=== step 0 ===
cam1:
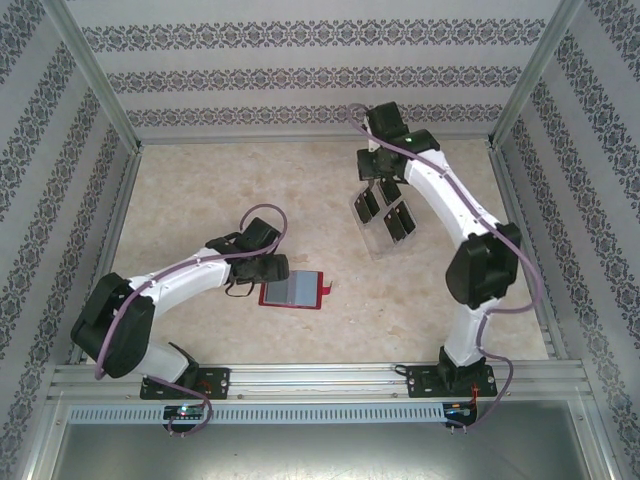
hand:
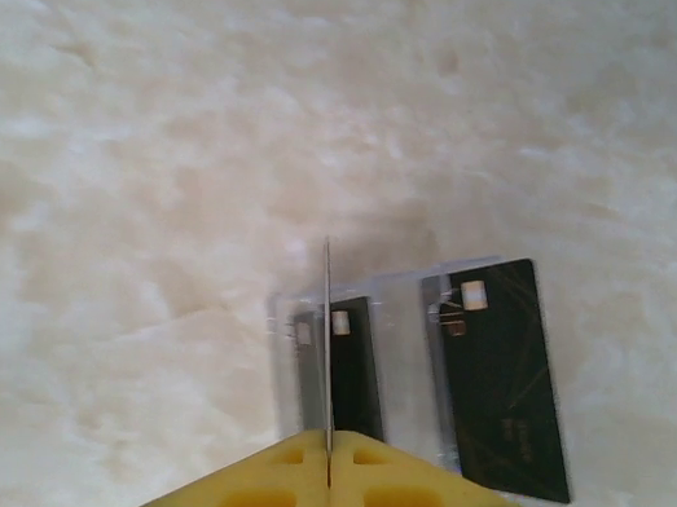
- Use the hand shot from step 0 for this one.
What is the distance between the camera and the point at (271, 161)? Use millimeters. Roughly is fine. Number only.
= 301
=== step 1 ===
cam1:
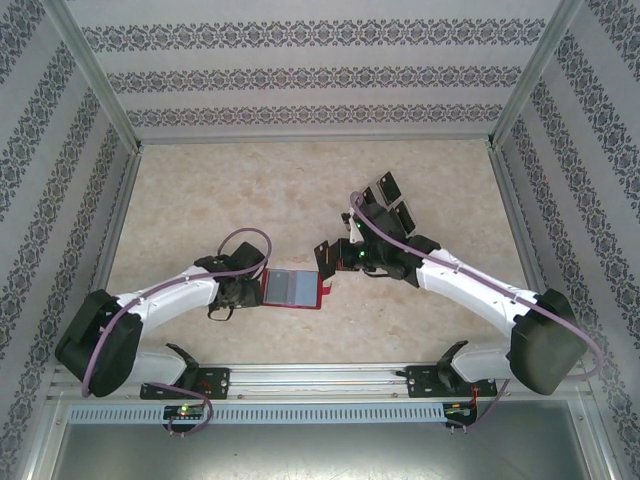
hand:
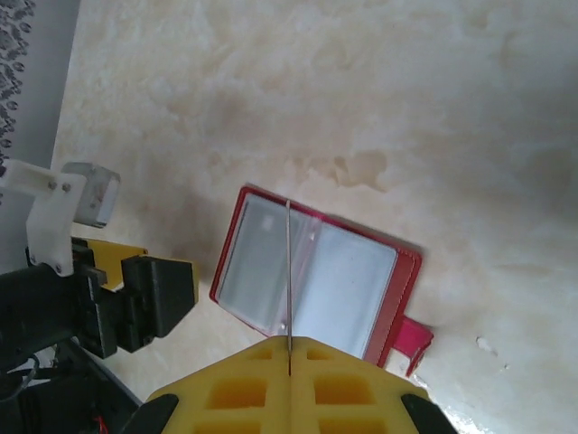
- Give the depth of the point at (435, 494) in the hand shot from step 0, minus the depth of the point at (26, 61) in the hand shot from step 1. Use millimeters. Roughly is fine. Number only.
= -476
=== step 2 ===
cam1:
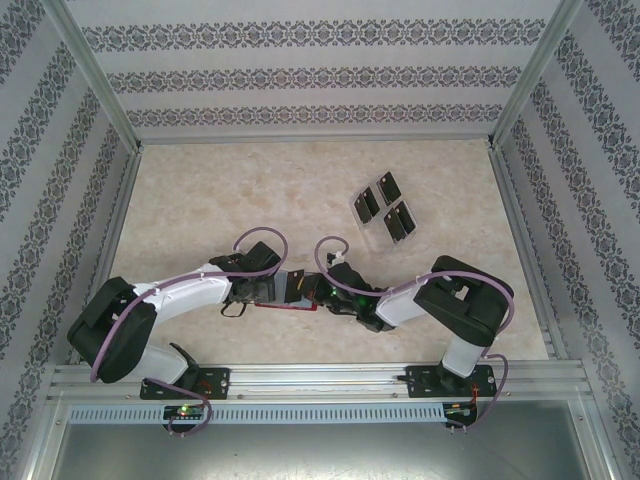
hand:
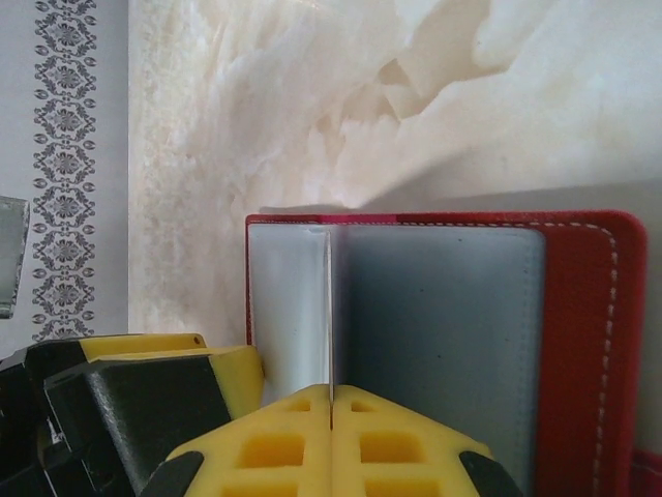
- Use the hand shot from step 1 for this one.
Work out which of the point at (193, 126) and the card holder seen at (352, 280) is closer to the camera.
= card holder seen at (352, 280)
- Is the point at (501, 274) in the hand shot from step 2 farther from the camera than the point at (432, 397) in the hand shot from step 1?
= Nope.
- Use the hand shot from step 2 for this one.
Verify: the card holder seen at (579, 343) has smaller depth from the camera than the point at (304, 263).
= Yep.
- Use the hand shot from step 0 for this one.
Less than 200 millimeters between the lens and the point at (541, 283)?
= Nope.
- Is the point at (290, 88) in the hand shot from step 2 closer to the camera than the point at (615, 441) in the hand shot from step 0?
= Yep.
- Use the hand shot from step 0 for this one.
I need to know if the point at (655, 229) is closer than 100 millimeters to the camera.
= Nope.
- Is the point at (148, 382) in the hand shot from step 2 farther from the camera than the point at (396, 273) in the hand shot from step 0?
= Nope.
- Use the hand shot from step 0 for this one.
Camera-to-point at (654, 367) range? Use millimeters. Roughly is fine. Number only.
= 287
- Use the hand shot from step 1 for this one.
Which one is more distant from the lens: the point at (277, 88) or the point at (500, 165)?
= point at (277, 88)
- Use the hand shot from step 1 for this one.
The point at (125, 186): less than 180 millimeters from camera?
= Nope.
